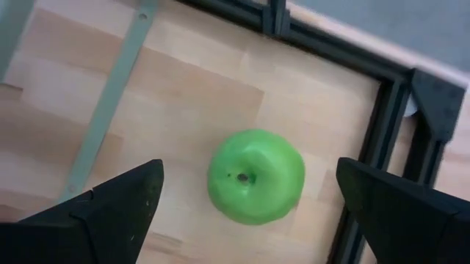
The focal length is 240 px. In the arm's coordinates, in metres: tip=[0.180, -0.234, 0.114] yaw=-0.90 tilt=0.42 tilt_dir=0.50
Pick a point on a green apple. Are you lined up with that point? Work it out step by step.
Green apple: pixel (255, 176)
Where the gripper would land: (242, 161)
Offset right in the picture ≈ 0.008 m
Offset up in the picture ≈ -0.010 m
Picture right, in the arm's axes = (cos(yaw), sin(yaw)) = (cos(-0.90), sin(-0.90)) = (0.622, -0.783)
Picture up, in the arm's axes = (-sin(yaw), cos(yaw)) = (0.783, 0.622)
Move = offset right × picture right + offset up × picture up = 0.008 × (0.622, -0.783) + (-0.010) × (0.783, 0.622) = (-0.003, -0.012) m
Goal = tip + move = (0.180, -0.234) + (-0.003, -0.012) = (0.177, -0.246) m
Distance to move = √((-0.003)² + (-0.012)²) = 0.012 m
Lined up (within 0.02 m)? 0.012 < 0.02, so yes
